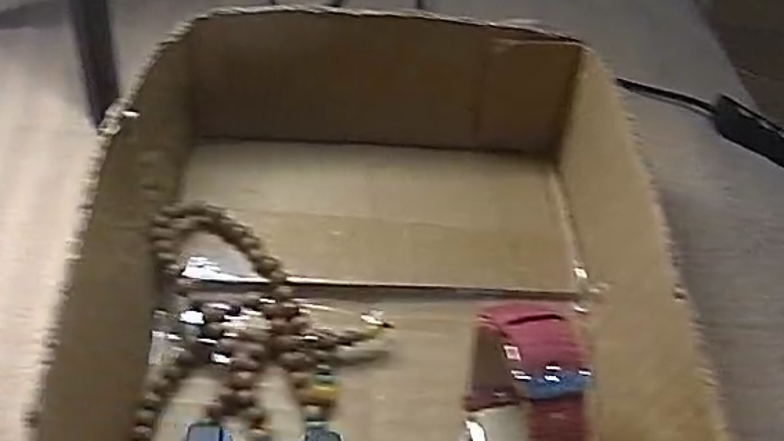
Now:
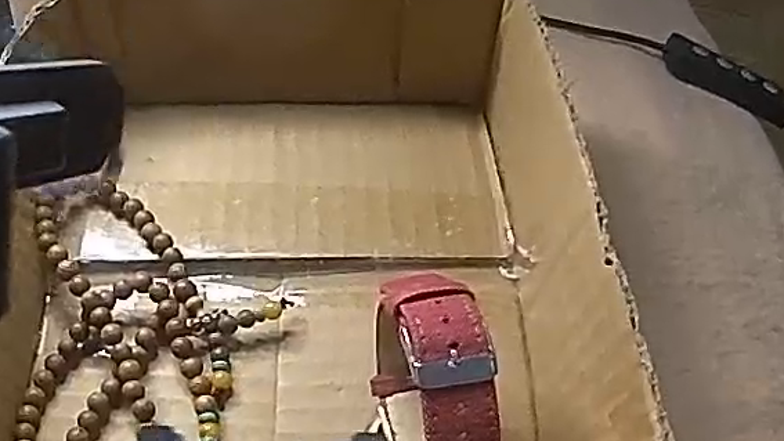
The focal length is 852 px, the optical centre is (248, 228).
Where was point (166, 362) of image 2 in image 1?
[274, 375]
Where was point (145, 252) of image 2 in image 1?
[253, 274]
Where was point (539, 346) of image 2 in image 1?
[607, 371]
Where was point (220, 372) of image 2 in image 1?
[325, 385]
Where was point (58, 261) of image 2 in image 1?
[176, 278]
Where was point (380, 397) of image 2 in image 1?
[471, 411]
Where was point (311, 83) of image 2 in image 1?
[401, 128]
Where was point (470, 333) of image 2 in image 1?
[568, 353]
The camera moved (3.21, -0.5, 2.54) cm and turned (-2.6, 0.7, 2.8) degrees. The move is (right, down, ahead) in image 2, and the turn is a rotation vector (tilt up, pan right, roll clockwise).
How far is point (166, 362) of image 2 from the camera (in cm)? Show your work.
Same point in image 1: (274, 375)
Lens distortion: small
Without the rotation = (274, 375) rotated by (2.6, -0.7, -2.8) degrees = (270, 334)
Disparity in x = 270 - 166 = 104 px
Pixels from centre = 270 - 248 = 22 px
Depth = (focal length * move right - pixels from centre * move ahead) / disparity = (852 * 3.21 - 22 * 2.54) / 104 = (2734.92 - 55.88) / 104 = 2679.04 / 104 = 25.8 cm
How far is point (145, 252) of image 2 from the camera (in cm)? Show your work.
Same point in image 1: (253, 274)
Lens distortion: small
Without the rotation = (253, 274) rotated by (2.6, -0.7, -2.8) degrees = (244, 235)
Disparity in x = 244 - 145 = 99 px
Pixels from centre = 244 - 248 = -4 px
Depth = (focal length * move right - pixels from centre * move ahead) / disparity = (852 * 3.21 - (-4) * 2.54) / 99 = (2734.92 - (-10.16)) / 99 = 2745.08 / 99 = 27.7 cm
